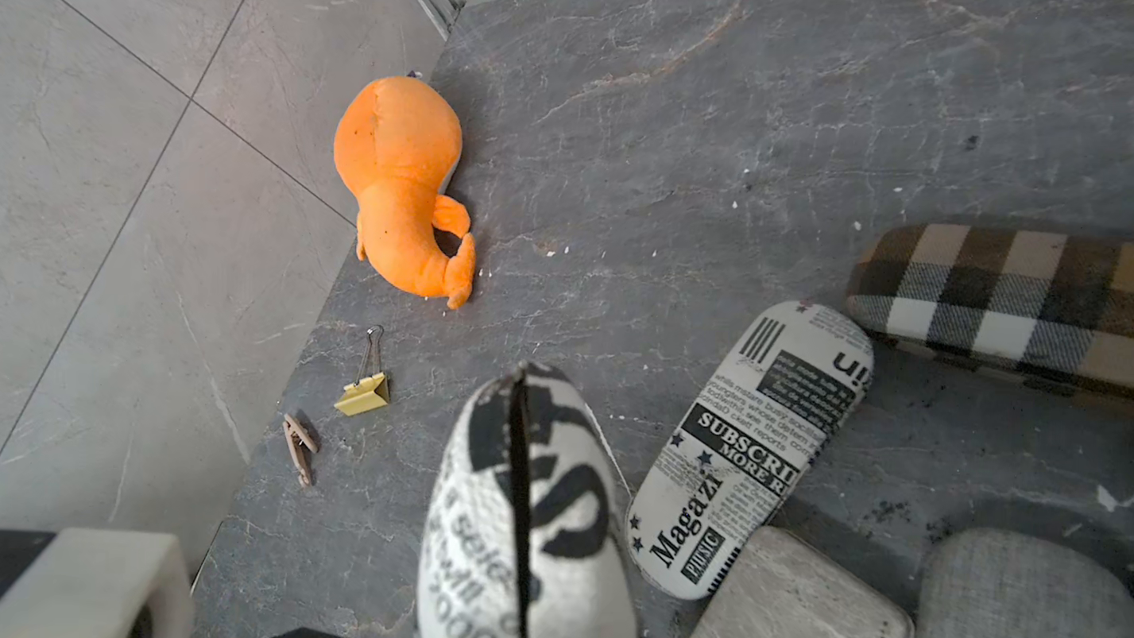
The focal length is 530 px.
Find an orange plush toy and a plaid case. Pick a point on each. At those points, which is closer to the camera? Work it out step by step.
Orange plush toy: pixel (396, 133), depth ~ 46.5 cm
Plaid case: pixel (947, 286), depth ~ 24.1 cm
Compare the depths: 24.1 < 46.5
Closer: plaid case
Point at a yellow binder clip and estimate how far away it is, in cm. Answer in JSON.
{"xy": [365, 395], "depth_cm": 47.2}
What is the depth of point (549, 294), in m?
0.41
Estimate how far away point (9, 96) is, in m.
0.42
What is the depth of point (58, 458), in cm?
49.9
